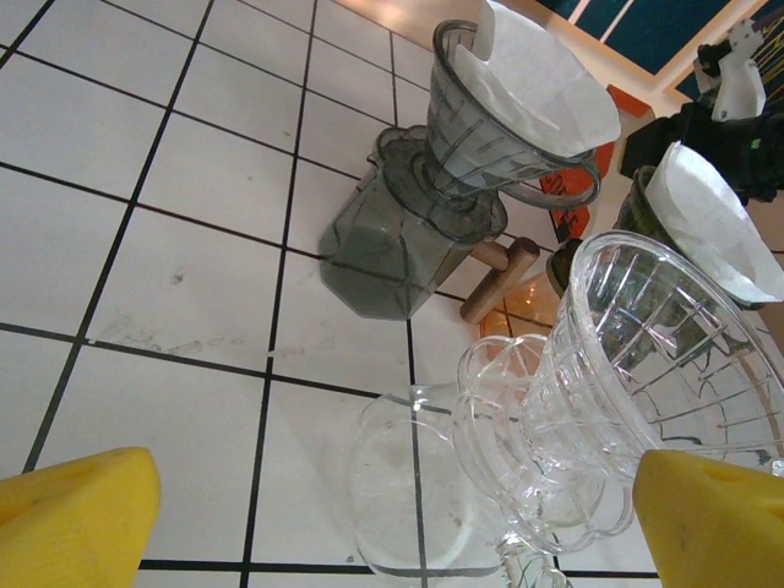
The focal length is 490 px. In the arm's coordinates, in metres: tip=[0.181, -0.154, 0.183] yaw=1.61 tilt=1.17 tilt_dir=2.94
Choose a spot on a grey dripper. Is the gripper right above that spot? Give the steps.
Grey dripper: at (490, 135)
Where the gripper would land: (203, 576)
Gap right in the image ~ 0.059 m
Gap up in the image ~ 0.166 m
Image right, in the arm's axes = (cos(yaw), sin(yaw)) = (cos(1.61), sin(1.61)) = (-0.039, 0.999)
Image up, in the arm's axes = (-sin(yaw), cos(yaw)) = (-0.999, -0.039)
Move = gap right * image right + gap up * image up = 0.059 * (-0.039, 0.999) + 0.166 * (-0.999, -0.039) = (-0.168, 0.052) m
Target = tip + move = (0.181, -0.154) + (-0.168, 0.052) = (0.013, -0.102) m
Distance to move = sqrt((-0.168)**2 + 0.052**2) = 0.176 m
Lined up (within 0.02 m)? 0.176 >= 0.02, so no
